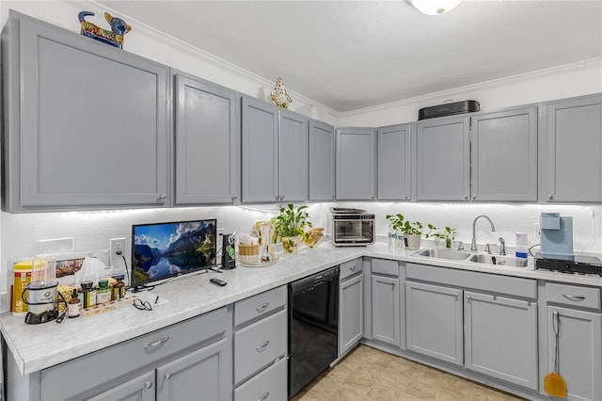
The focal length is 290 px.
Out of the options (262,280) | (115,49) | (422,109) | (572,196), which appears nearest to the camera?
(115,49)

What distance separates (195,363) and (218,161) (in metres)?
1.29

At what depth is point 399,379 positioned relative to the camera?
2.51m

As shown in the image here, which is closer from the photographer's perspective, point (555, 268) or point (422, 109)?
point (555, 268)

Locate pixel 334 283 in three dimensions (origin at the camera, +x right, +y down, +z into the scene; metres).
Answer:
(0.29, 0.74, 2.58)

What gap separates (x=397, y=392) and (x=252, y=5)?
300 cm

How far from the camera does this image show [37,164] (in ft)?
4.38

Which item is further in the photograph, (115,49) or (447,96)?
(447,96)

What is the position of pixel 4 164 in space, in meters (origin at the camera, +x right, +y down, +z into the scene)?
(-1.41, -0.17, 1.39)

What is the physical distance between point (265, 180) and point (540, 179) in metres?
2.36

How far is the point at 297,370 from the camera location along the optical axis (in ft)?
7.14

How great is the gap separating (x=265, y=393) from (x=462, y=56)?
3.01 meters

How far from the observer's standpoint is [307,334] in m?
2.27

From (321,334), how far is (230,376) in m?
0.89

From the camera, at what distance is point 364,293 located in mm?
3029

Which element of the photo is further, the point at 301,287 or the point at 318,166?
the point at 318,166

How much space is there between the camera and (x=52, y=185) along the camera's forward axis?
1.38m

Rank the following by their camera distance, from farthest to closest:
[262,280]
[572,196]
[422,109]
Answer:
[422,109] > [572,196] > [262,280]

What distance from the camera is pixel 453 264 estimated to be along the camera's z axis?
2.54m

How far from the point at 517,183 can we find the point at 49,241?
3.50 metres

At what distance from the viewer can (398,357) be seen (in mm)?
2869

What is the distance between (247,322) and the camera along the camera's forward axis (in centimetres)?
184

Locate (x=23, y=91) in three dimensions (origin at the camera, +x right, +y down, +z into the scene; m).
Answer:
(-1.23, -0.48, 1.29)
